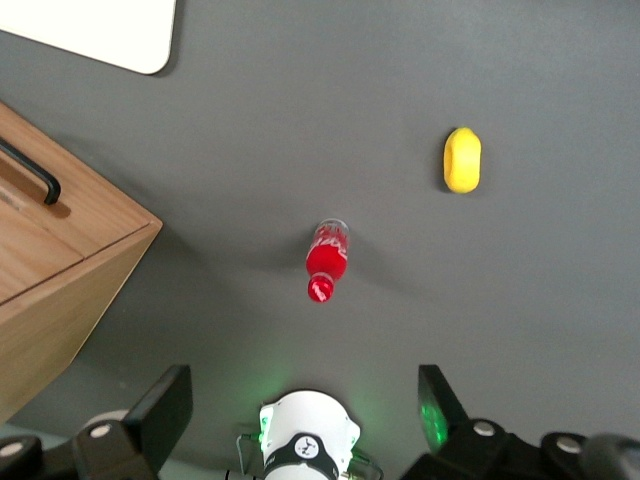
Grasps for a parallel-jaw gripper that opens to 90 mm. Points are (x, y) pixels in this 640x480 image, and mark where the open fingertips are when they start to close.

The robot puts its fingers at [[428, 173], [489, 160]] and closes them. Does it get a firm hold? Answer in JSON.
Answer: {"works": true}

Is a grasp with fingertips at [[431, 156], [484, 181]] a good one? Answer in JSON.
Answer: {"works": true}

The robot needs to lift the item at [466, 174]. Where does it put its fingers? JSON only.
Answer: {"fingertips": [[443, 190], [480, 131]]}

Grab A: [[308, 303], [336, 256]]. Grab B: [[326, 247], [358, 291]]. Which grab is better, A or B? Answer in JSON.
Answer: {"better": "A", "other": "misses"}

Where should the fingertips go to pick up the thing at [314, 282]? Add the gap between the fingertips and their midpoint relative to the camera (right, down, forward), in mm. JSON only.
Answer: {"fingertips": [[301, 271], [344, 277]], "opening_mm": 50, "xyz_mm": [-2, 39, 443]}

